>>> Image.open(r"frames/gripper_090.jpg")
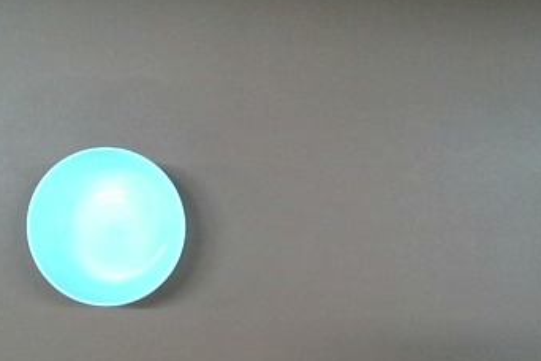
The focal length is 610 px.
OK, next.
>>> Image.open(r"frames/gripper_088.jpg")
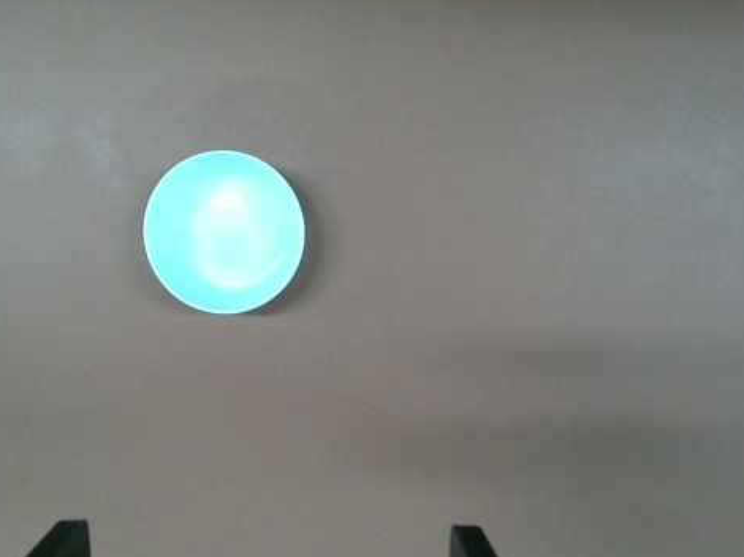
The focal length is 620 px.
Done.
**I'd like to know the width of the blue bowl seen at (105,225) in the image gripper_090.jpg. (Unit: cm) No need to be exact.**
Roughly 12cm.

